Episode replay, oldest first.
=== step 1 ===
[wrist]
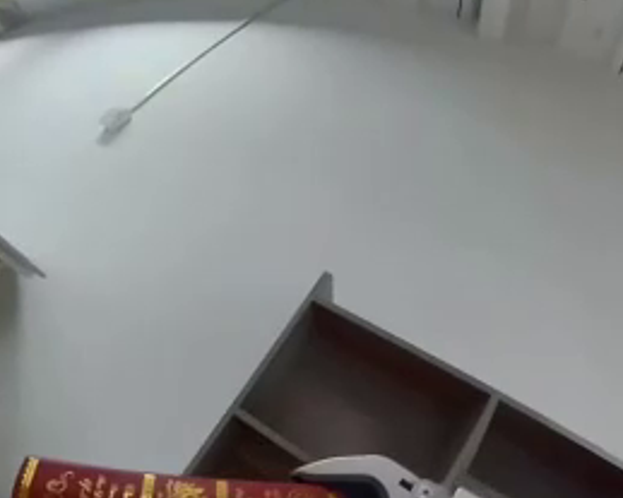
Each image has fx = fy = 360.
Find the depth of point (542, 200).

33.7 inches

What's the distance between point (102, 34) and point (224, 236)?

72.9 inches

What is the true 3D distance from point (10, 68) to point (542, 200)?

110.8 inches

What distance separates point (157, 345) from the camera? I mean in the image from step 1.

25.4 inches

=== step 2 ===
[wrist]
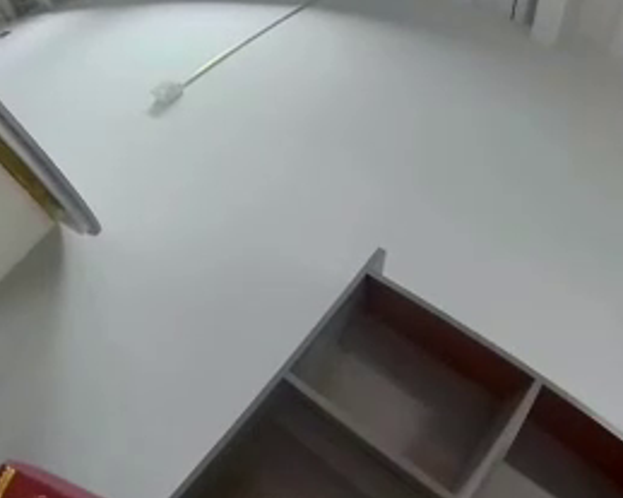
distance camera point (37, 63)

68.9 inches

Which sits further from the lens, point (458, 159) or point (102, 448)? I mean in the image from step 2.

point (458, 159)

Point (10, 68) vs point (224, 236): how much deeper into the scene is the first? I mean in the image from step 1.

39.4 inches

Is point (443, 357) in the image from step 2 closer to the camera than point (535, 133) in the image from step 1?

yes

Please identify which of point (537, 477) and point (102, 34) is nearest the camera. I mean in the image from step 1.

point (537, 477)

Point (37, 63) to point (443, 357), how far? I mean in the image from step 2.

99.6 inches

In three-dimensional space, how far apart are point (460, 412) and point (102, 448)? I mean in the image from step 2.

25.0 inches

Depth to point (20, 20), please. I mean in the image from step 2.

107.8 inches

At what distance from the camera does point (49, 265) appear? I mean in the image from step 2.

31.2 inches

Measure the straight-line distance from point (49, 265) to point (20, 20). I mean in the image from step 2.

147.8 inches

